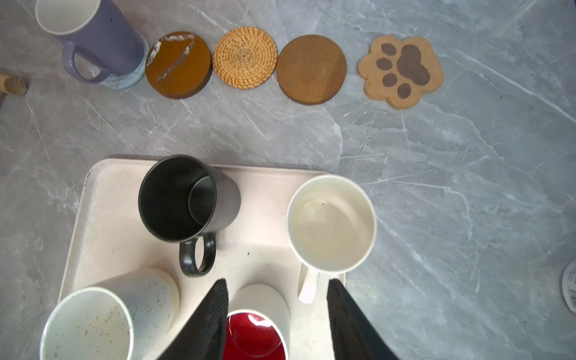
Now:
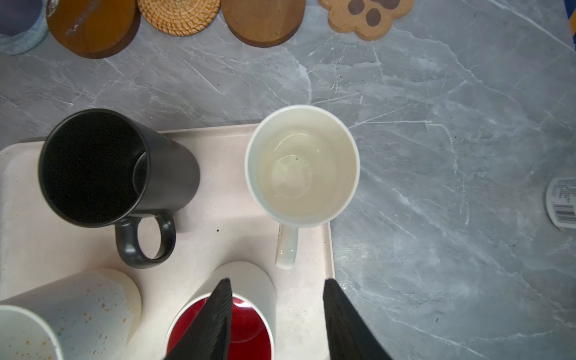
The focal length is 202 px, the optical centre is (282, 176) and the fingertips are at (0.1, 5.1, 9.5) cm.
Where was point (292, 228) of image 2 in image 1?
[314, 271]
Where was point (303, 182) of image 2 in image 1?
[328, 233]
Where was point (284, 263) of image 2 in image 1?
[304, 299]
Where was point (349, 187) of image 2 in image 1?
[365, 246]
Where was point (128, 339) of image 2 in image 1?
[167, 332]
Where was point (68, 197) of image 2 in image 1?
[152, 215]
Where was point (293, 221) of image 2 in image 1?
[317, 266]
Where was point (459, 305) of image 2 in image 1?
out of view
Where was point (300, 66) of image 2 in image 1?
[335, 124]
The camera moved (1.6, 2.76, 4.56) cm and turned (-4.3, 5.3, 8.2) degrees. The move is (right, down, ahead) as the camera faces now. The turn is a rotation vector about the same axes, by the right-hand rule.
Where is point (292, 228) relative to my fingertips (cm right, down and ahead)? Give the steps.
In image 1: (314, 271)
Lens distortion: small, but non-square pixels can throw off triangulation
Depth by eye ≈ 14.8 cm
Right of the camera ≈ 0.7 cm
Down from the camera ≈ 3.6 cm
Offset = (right, down, depth) − fingertips = (0.7, 3.6, 14.8) − (0.1, 5.1, 9.5) = (0.6, -1.5, 5.3) cm
Would closing now pinch that exact spot? no
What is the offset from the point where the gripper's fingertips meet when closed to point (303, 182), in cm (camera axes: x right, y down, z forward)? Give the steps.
In image 1: (328, 233)
Lens distortion: small, but non-square pixels can throw off triangulation
Depth by eye ≈ 24.4 cm
Right of the camera = (x − centre x) × depth ÷ focal length = (303 − 282) × 24.4 ÷ 202 = 2.5 cm
Down from the camera = (y − centre y) × depth ÷ focal length = (182 − 176) × 24.4 ÷ 202 = 0.7 cm
Offset = (right, down, depth) − fingertips = (2.5, 0.7, 24.4) − (0.1, 5.1, 9.5) = (2.4, -4.4, 14.9) cm
Would closing now pinch that exact spot? no
